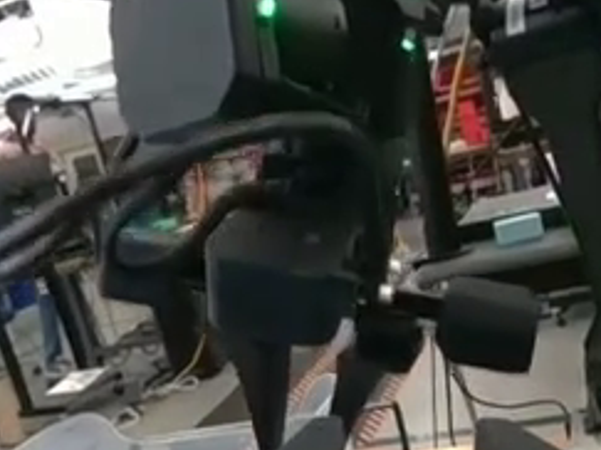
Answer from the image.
**What distance is point (87, 394) from the camera at?**
Around 152.6 inches.

**Say whether point (387, 97) sits closer to the lens than point (453, 211) does.**
Yes.

**What's the length of the vector from point (552, 45) to point (453, 211)?**
Around 23.9 inches.

**Which is farther from the spot the photo was taken from, point (283, 181) or point (194, 411)?**
Point (194, 411).

**What is the distance between the camera and point (552, 45)?**
Around 20.5 inches.

**I'm checking: point (233, 75) further than 20 inches from the camera?**
No.

**What's the distance between point (233, 75) and point (87, 394)?**
Around 151.7 inches.

